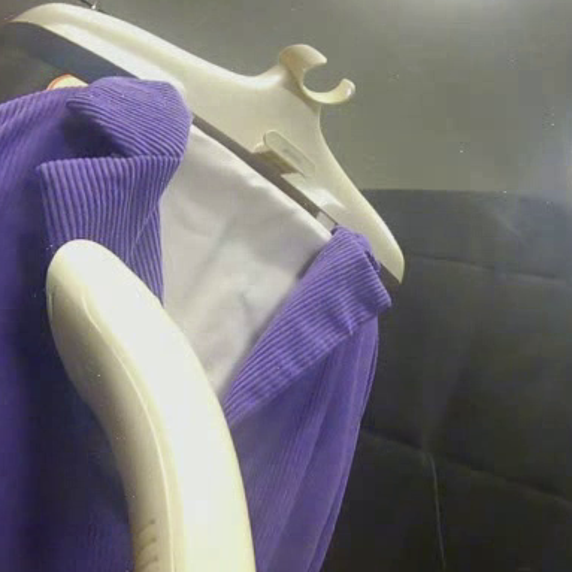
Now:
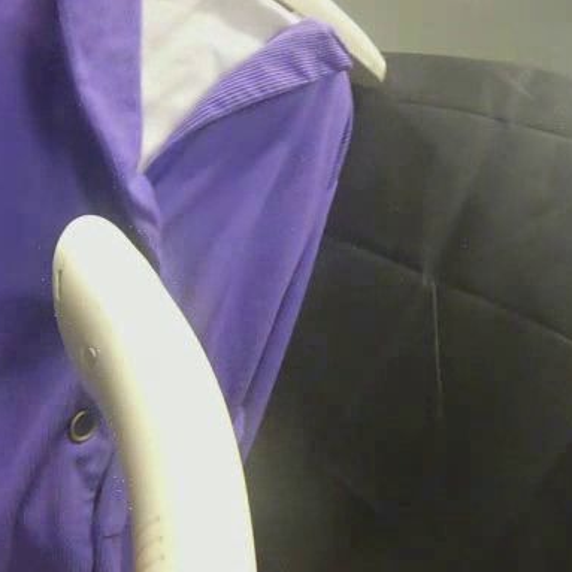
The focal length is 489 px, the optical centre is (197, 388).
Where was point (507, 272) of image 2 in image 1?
[505, 440]
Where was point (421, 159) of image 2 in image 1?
[411, 320]
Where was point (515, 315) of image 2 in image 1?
[516, 485]
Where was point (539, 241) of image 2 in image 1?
[537, 403]
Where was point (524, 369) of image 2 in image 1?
[527, 537]
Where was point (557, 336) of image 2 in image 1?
[558, 501]
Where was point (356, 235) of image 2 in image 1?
hidden
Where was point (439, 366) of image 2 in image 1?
[442, 543]
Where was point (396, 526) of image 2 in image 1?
out of view
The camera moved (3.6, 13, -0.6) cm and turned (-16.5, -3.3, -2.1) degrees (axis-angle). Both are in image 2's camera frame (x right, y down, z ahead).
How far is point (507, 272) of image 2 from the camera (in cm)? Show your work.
Match in image 1: (505, 440)
Lens distortion: too large to triangulate
Depth by eye ≈ 62.0 cm
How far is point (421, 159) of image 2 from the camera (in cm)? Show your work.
Match in image 1: (411, 320)
Lens distortion: too large to triangulate
Depth by eye ≈ 74.6 cm
